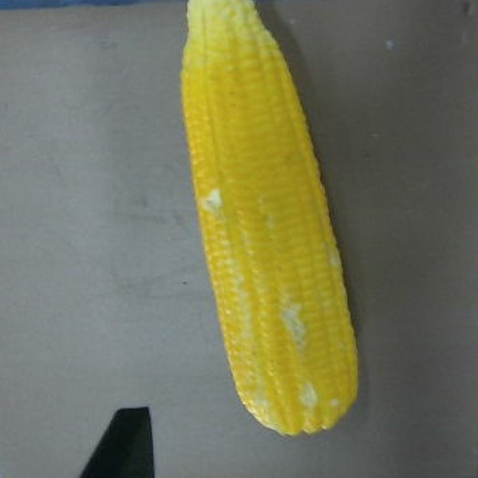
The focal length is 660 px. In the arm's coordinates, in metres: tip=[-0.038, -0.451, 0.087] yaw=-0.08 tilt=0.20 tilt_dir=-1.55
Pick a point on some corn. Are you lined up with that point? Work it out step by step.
Corn: at (271, 253)
Spot straight below the gripper: (323, 265)
Offset right in the image ≈ -0.020 m
Offset up in the image ≈ 0.006 m
Image right, in the arm's axes = (cos(yaw), sin(yaw)) = (cos(-0.08), sin(-0.08)) = (0.997, -0.080)
Image up, in the arm's axes = (-sin(yaw), cos(yaw)) = (0.080, 0.997)
Move = offset right * image right + offset up * image up = -0.020 * (0.997, -0.080) + 0.006 * (0.080, 0.997) = (-0.019, 0.008) m
Target = tip + move = (-0.038, -0.451) + (-0.019, 0.008) = (-0.057, -0.443) m
Length of the move = sqrt((-0.019)^2 + 0.008^2) = 0.021 m
Lined up (within 0.02 m)? 0.021 >= 0.02, so no
